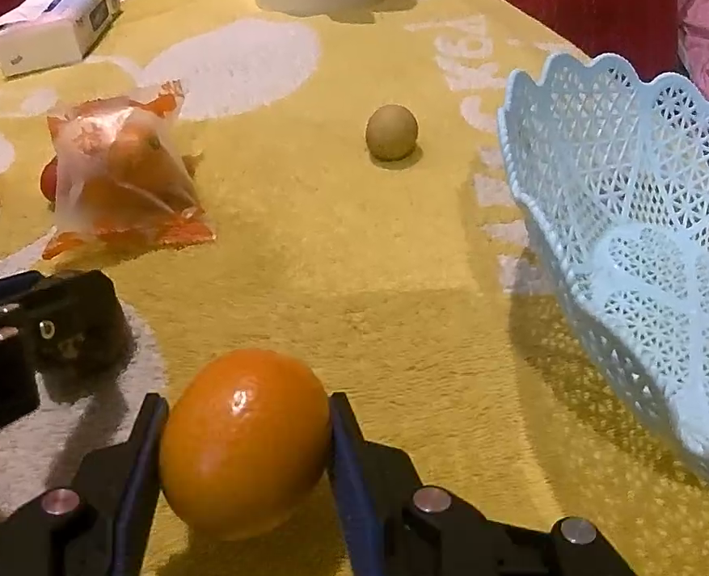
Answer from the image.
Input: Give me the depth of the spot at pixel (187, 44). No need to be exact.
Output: It's roughly 35cm from the lens.
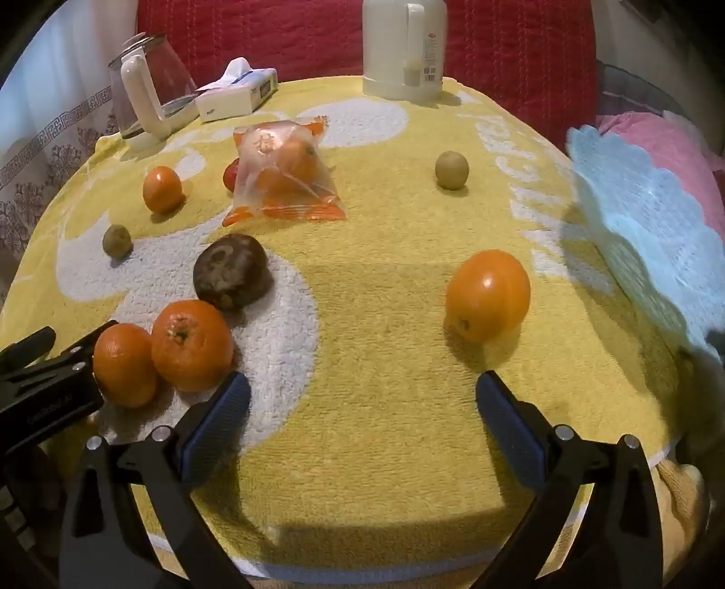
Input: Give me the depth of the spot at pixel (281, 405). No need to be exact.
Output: It's roughly 11cm from the lens.
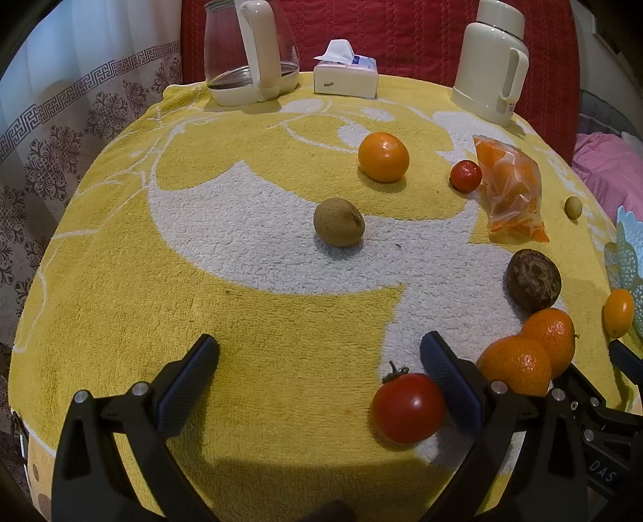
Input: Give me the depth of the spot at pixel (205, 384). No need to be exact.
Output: It's roughly 9cm from the lens.
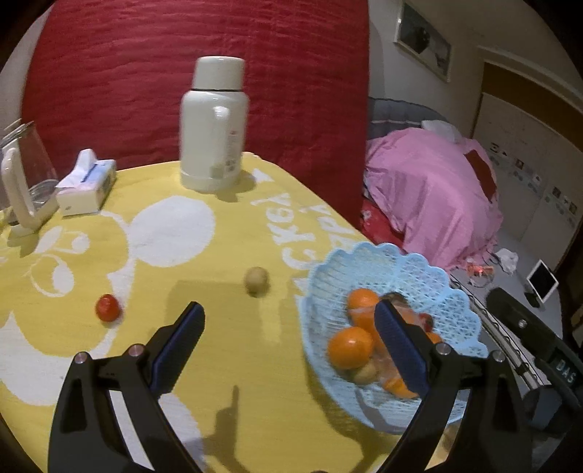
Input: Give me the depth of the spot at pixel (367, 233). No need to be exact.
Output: It's roughly 125cm from the lens.
